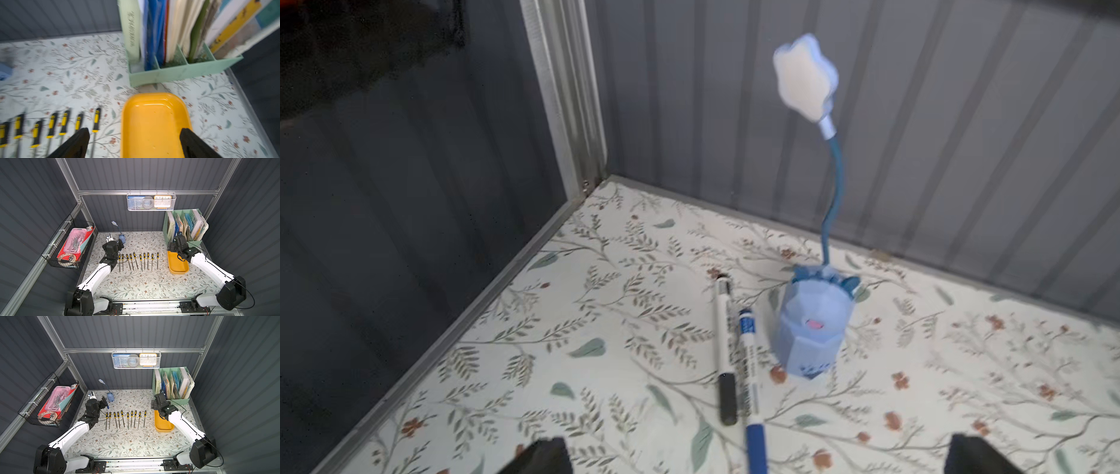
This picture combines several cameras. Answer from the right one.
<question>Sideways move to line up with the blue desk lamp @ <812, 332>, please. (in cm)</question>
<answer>Just about 4.9 centimeters right.</answer>
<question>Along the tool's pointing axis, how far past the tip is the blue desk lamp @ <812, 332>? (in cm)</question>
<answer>19.3 centimeters ahead.</answer>
